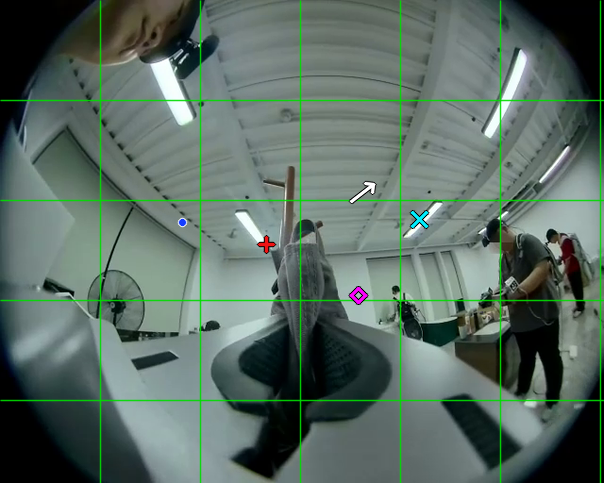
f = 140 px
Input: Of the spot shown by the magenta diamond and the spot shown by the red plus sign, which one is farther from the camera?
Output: The spot shown by the magenta diamond.
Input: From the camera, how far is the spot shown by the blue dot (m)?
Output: 3.02m.
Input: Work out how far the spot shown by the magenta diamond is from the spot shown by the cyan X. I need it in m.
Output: 2.76m.
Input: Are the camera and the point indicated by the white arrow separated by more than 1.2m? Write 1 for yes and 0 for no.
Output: 1
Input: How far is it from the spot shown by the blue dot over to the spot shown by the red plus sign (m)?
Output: 2.29m.
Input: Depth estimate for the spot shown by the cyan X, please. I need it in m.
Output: 2.68m.
